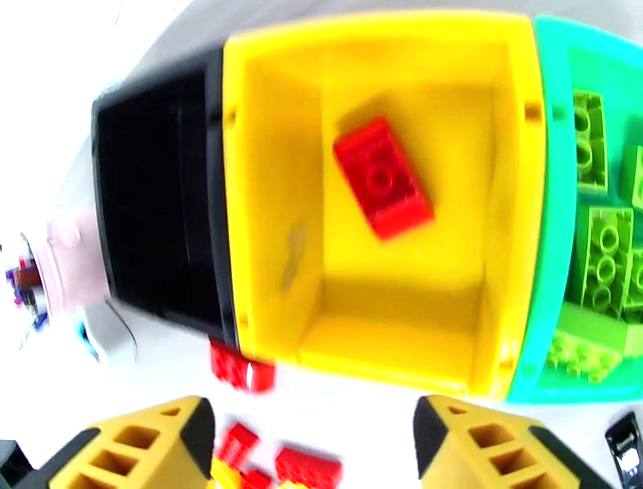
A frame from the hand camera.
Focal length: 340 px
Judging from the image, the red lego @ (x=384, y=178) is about 5.8 cm long.
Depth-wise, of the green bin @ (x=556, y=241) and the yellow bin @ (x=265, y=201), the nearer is the green bin.
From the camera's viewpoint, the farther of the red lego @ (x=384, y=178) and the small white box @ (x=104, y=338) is the small white box.
